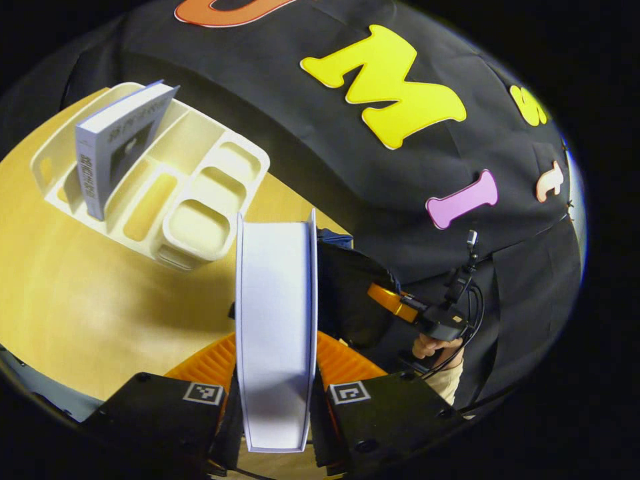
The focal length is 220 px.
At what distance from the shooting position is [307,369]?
0.090 meters

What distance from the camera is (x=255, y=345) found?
90 mm

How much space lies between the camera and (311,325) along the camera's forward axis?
0.099 m

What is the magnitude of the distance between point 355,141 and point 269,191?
289mm

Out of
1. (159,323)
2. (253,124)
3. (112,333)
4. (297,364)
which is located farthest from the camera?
(253,124)

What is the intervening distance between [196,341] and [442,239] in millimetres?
718

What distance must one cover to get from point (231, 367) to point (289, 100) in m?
0.555

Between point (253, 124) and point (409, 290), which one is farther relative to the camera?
point (409, 290)

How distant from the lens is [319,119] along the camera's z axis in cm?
42.6

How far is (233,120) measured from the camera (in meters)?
0.436

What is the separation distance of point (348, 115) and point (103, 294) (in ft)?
2.114

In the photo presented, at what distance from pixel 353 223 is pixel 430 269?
1.153 feet

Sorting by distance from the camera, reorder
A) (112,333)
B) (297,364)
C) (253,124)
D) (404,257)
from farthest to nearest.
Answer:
(404,257), (253,124), (112,333), (297,364)

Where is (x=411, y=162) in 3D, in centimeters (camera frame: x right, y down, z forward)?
(23.3, -21.2, 45.5)

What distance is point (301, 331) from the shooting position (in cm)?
9.8

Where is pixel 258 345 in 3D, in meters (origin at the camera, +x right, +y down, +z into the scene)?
(-0.028, 0.060, 0.090)

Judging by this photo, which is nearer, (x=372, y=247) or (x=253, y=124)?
(x=253, y=124)

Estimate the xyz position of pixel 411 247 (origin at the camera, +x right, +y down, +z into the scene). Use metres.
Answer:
(0.295, 0.026, 0.637)

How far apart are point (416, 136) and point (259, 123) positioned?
0.389m

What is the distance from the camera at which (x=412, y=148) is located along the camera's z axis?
16.89 inches

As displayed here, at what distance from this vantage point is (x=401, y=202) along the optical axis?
0.539 m

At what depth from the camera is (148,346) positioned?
0.239 m

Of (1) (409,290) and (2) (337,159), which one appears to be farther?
(1) (409,290)
